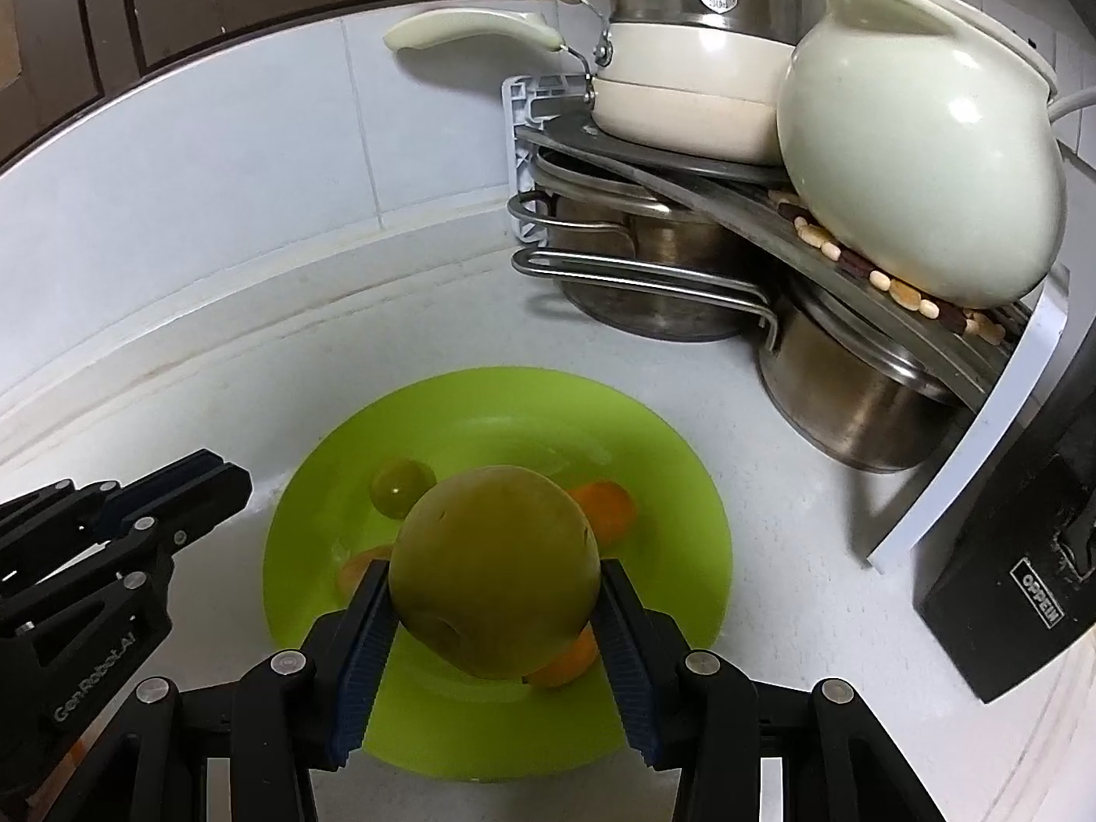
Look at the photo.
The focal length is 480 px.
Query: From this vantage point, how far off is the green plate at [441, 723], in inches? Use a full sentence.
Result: The camera sees the green plate at [441, 723] at a depth of 6 inches.
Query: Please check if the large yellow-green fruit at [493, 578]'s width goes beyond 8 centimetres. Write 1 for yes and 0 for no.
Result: 0
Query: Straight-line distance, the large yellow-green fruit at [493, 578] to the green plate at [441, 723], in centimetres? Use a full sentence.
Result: From the large yellow-green fruit at [493, 578] to the green plate at [441, 723] it is 11 centimetres.
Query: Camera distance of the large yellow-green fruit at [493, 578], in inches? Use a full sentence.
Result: The distance from the camera to the large yellow-green fruit at [493, 578] is 4 inches.
